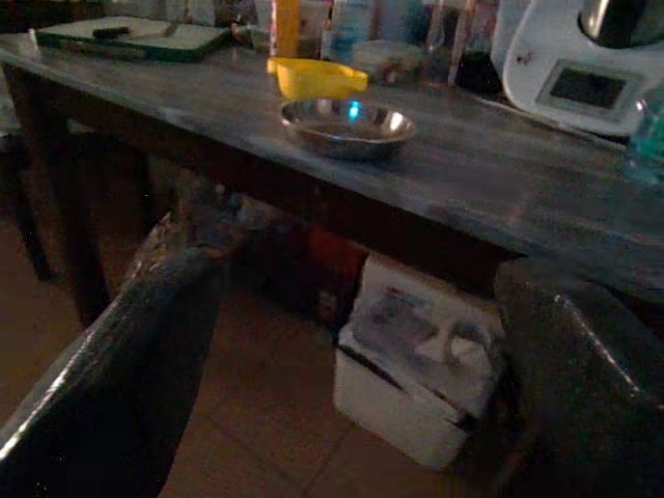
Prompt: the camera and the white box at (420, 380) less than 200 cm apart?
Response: yes

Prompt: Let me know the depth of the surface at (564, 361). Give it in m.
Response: roughly 0.073 m

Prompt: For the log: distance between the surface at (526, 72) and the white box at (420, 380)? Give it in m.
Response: roughly 0.554 m

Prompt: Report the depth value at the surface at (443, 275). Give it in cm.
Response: roughly 40.5 cm

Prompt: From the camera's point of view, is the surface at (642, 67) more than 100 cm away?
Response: no

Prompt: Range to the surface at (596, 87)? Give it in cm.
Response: roughly 61.5 cm

